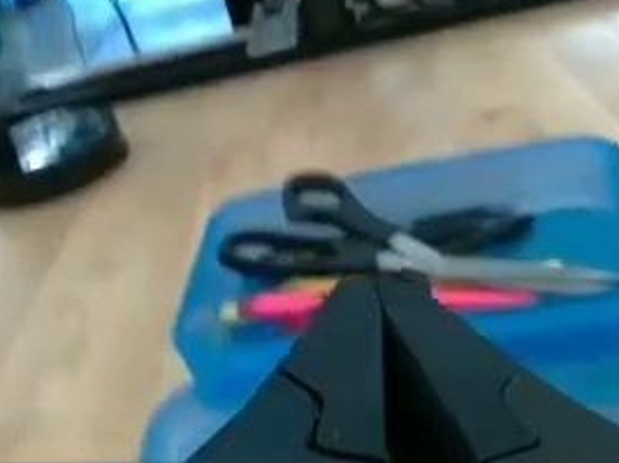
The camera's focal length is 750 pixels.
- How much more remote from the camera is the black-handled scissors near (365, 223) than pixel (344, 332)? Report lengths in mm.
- 287 mm
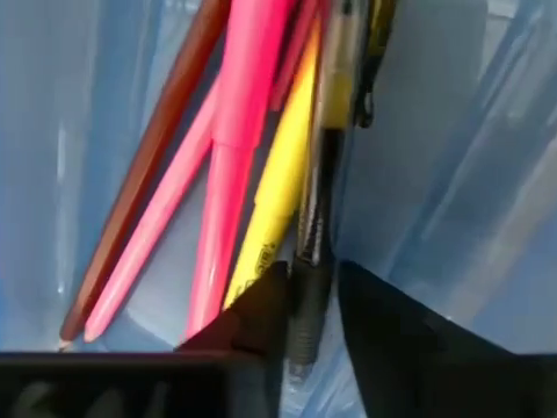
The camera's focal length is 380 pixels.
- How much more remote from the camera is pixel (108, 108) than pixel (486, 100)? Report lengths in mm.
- 28 mm
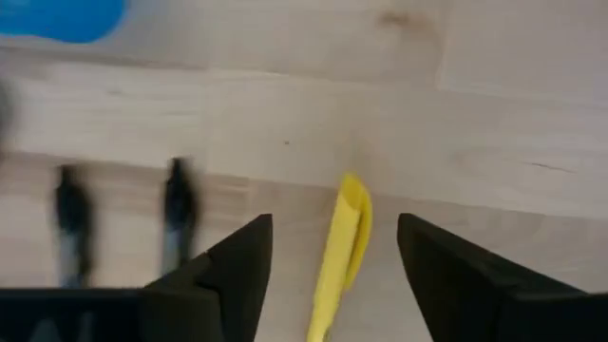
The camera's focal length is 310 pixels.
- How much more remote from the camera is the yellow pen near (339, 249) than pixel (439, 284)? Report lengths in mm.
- 67 mm
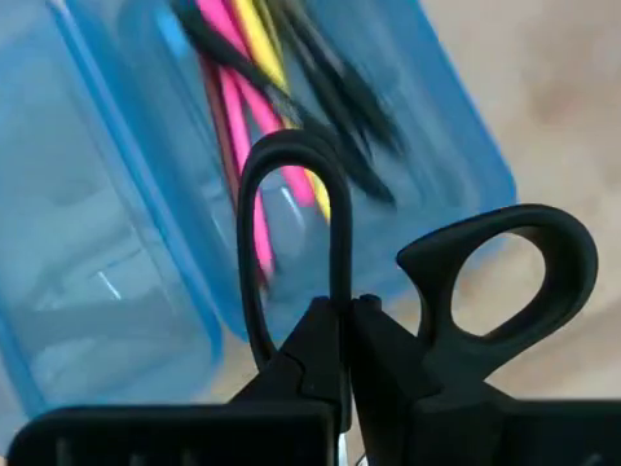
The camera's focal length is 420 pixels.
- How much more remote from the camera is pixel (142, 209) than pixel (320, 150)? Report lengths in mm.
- 127 mm
